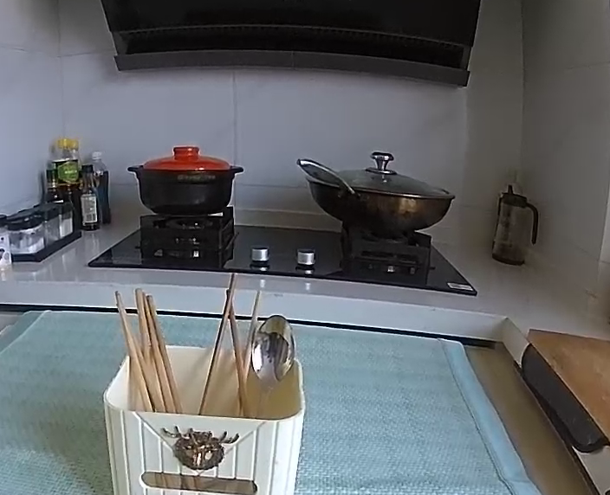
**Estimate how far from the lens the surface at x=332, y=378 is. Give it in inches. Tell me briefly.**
From the lens, the surface at x=332, y=378 is about 29 inches away.

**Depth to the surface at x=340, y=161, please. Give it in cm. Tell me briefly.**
The camera sees the surface at x=340, y=161 at a depth of 143 centimeters.

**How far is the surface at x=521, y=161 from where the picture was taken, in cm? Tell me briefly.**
From where the picture was taken, the surface at x=521, y=161 is about 140 centimeters away.

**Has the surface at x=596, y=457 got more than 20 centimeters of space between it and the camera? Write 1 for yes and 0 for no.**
1

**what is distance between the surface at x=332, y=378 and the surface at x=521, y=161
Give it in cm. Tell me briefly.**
The distance from the surface at x=332, y=378 to the surface at x=521, y=161 is 98 centimeters.

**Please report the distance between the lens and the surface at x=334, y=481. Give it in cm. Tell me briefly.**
The range from the camera to the surface at x=334, y=481 is 51 centimeters.

